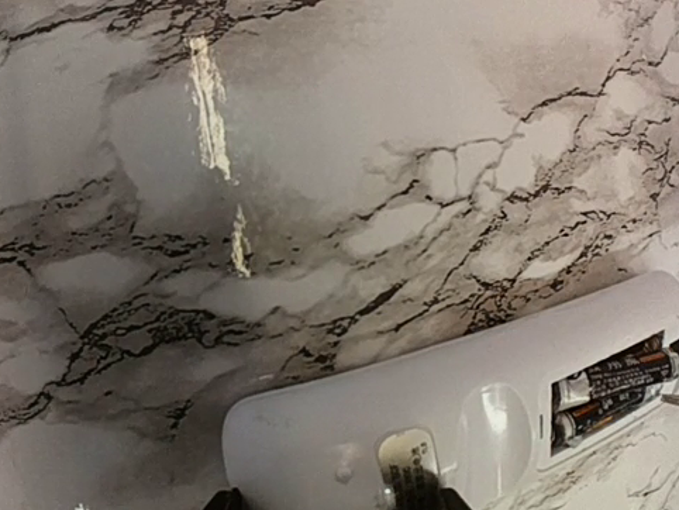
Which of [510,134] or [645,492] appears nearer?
[510,134]

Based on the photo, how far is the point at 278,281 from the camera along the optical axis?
10.0 cm

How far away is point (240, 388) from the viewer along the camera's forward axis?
0.10 m

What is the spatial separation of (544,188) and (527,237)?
15 millimetres

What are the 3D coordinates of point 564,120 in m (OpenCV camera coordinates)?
(0.063, -0.038, 0.121)

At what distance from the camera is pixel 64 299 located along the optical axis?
87 mm

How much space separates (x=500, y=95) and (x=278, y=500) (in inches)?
4.28

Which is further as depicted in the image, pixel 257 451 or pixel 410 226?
pixel 410 226

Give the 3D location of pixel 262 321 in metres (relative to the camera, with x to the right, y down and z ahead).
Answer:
(-0.016, 0.014, 0.100)

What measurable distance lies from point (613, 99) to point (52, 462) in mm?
183

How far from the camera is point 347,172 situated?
0.10m

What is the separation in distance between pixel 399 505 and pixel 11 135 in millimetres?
111

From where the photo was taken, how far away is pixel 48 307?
0.09m

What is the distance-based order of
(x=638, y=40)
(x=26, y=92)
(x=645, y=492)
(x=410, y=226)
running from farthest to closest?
(x=645, y=492) > (x=638, y=40) > (x=410, y=226) > (x=26, y=92)

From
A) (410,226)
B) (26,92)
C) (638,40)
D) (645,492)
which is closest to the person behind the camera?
(26,92)

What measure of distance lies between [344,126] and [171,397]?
0.230 ft

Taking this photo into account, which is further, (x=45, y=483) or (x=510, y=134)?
(x=510, y=134)

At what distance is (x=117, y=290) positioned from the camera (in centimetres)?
9.0

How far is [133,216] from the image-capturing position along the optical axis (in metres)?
0.09

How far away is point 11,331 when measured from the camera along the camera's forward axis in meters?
0.08

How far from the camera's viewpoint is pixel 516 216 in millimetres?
118

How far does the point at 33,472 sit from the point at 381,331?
89 millimetres

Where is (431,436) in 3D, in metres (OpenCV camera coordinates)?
(0.019, 0.037, 0.091)
